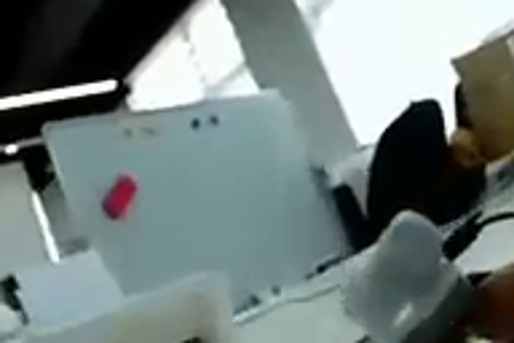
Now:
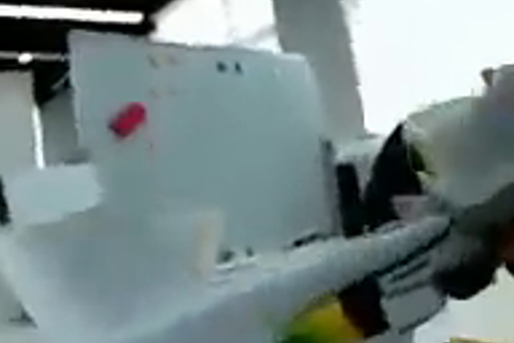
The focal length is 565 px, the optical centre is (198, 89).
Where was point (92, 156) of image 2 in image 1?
[92, 242]
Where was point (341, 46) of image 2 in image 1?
[313, 67]
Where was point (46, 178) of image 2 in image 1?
[57, 270]
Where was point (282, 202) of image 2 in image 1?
[287, 237]
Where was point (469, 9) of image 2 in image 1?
[429, 0]
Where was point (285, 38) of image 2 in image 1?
[257, 73]
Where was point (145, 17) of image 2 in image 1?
[119, 82]
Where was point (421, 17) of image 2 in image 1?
[384, 20]
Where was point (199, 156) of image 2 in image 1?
[196, 215]
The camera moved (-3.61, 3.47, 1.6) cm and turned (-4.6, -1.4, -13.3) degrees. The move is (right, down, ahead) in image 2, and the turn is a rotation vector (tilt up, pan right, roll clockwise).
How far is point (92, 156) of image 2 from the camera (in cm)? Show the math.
Match in image 1: (92, 242)
Lens distortion: too large to triangulate
Depth ~ 131.6 cm
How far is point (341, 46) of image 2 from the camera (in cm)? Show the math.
Match in image 1: (313, 67)
Lens distortion: small
Corrected for the turn = (313, 67) rotated by (4.6, 1.4, 13.3) degrees = (335, 51)
Disparity in x = 335 - 341 = -6 px, too small to triangulate
Depth ~ 346.5 cm
